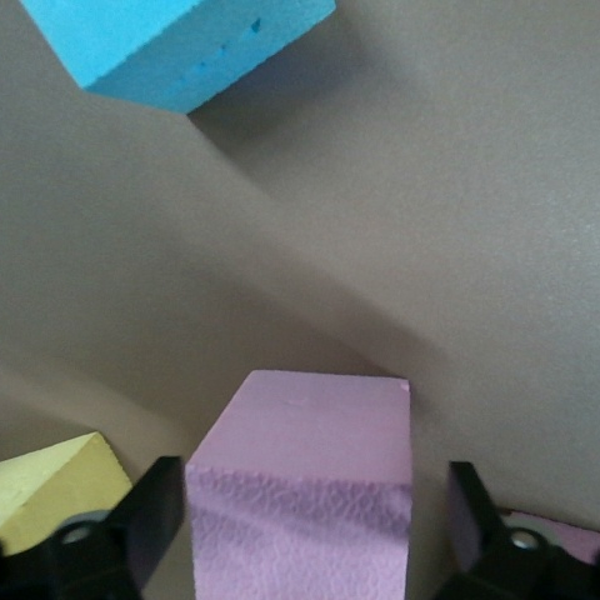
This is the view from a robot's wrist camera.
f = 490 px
When the wrist drifts right in the image from above the purple block at (299, 475), is it going away from or toward the cube at (165, 55)? away from
Would the cube at (165, 55) need a longer hook than the yellow block at (19, 499) to pull it in to the camera? no
To push the cube at (165, 55) toward the purple block at (299, 475), which side of the cube at (165, 55) does my hand go on, right or left, from the camera's view? left
If someone viewed this photo upside down, would the purple block at (299, 475) look lower than the cube at (165, 55) to them? no
